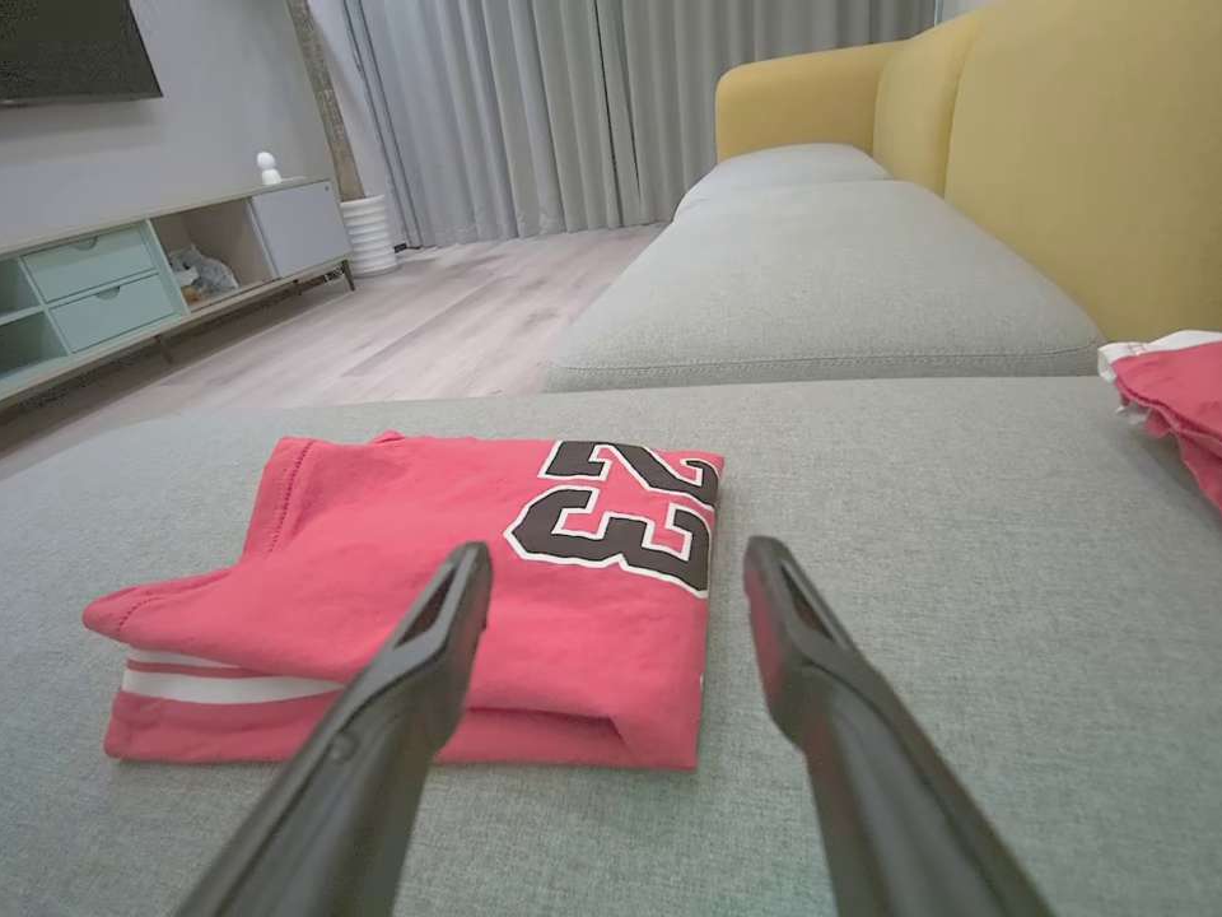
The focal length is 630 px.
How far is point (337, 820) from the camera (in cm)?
6.1
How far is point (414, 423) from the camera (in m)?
0.437
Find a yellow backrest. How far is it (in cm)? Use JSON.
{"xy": [1188, 135], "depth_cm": 48.3}
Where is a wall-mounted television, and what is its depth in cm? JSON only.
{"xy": [5, 42], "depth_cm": 175.0}
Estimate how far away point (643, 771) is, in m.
0.183
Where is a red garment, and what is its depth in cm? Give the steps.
Position in the image: (248, 634)
Opposite edges: (114, 594), (707, 603)
Span in the image = √((707 - 114)² + (603 - 594)²) = 593 px
Actual span ≈ 21.1 cm
Depth = focal length × actual span / span in the image = 630 × 21.1 / 593 = 22.4 cm
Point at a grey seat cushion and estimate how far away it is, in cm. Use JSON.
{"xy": [1160, 689], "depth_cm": 18.1}
